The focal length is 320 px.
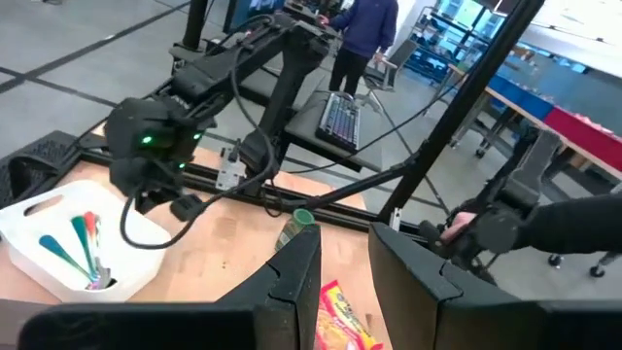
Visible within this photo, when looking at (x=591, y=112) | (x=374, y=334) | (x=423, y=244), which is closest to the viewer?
(x=374, y=334)

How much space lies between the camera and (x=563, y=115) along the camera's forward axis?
3.220 meters

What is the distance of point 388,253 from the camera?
0.084 meters

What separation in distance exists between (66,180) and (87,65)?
2.623 metres

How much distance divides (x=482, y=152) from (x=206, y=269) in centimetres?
532.0

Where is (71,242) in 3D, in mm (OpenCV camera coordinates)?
(-387, 103, 497)

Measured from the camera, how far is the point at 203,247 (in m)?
0.607

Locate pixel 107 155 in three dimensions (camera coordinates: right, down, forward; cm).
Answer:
(-44.4, -5.0, 67.2)

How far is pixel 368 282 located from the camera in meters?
0.705

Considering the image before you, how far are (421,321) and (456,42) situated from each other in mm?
5713

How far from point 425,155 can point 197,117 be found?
51.1cm

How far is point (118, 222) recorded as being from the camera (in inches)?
19.49

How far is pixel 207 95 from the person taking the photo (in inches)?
17.00

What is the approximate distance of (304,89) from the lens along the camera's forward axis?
3.900 feet

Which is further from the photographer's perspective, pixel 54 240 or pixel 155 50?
pixel 155 50

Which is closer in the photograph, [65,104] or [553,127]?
[65,104]

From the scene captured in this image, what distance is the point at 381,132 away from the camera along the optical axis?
126.6 cm
